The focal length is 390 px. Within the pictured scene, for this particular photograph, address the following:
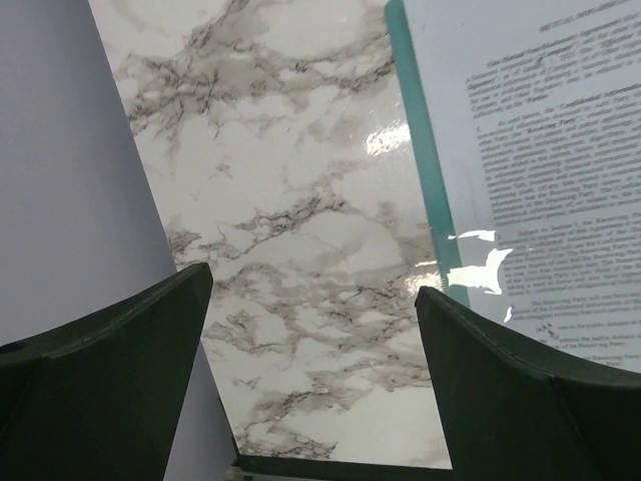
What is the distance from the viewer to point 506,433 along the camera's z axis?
76mm

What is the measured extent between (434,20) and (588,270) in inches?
7.03

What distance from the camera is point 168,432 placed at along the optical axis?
11.7 cm

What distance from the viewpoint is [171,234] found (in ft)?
1.199

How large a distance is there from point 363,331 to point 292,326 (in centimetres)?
6.3

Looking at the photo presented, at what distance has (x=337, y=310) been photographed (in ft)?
1.033

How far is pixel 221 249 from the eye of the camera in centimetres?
34.6

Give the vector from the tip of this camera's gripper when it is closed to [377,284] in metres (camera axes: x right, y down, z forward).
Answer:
(0.047, 0.010, 0.146)

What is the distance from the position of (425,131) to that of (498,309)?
5.05 inches

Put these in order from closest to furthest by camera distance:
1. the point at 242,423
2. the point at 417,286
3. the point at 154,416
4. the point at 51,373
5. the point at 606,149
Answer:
the point at 51,373 < the point at 154,416 < the point at 606,149 < the point at 417,286 < the point at 242,423

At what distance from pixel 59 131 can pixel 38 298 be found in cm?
14.1

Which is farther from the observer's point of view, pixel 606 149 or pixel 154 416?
pixel 606 149

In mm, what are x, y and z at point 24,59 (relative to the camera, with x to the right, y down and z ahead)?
(-241, -150, 314)

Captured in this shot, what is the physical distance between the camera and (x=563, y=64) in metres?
0.217

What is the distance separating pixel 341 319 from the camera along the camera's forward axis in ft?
1.034

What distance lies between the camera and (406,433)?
1.043ft

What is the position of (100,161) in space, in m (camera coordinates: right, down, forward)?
(-0.204, -0.077, 0.357)

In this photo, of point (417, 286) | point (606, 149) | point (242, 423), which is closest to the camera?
point (606, 149)

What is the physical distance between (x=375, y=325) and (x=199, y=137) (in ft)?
0.688

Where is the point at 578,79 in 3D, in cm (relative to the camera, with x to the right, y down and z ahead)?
(14.2, -9.2, 21.6)

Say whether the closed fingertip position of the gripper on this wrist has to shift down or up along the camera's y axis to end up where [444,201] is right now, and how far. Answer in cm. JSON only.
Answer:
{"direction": "up", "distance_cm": 4.8}

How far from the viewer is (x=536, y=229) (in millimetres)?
242

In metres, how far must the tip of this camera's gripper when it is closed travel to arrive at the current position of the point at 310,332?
0.189

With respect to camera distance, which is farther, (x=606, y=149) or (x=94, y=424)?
(x=606, y=149)

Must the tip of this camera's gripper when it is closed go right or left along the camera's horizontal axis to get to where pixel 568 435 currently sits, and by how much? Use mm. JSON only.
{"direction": "right", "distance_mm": 43}

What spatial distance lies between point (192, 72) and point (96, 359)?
11.40 inches

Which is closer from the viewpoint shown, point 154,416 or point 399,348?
point 154,416
